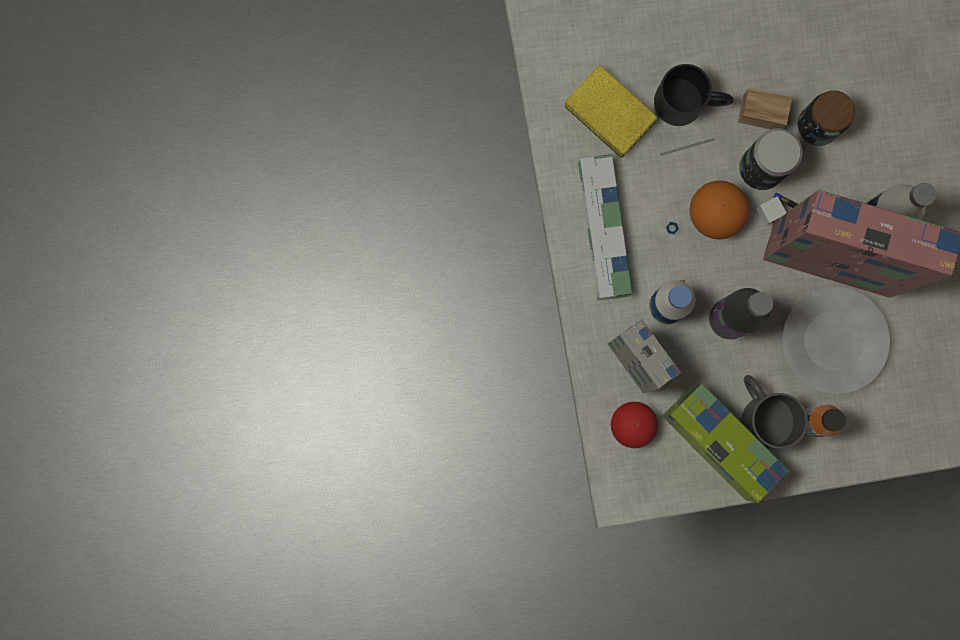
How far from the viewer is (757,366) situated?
212.1cm

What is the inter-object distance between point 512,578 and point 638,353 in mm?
1002

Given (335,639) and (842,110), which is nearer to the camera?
(842,110)

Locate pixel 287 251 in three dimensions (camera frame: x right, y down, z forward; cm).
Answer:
(-37.4, -13.3, 287.7)

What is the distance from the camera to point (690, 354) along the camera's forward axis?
6.961 feet

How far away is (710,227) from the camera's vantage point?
207.3 centimetres

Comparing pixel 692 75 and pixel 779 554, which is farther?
pixel 779 554

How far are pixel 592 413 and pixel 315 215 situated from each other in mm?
968

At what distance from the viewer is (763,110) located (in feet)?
6.906

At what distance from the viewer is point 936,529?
9.317ft

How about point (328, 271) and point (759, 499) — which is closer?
point (759, 499)

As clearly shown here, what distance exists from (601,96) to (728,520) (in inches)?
41.39

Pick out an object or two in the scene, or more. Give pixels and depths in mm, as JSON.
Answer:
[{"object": "box", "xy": [862, 245], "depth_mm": 1855}, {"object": "bottle", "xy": [671, 302], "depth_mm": 1984}]

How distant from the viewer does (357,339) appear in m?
2.863

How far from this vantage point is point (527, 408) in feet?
9.365

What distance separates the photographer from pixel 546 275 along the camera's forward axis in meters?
2.876

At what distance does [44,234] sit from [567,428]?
1.082 meters

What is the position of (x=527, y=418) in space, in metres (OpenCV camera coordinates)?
(0.092, 0.190, 2.853)
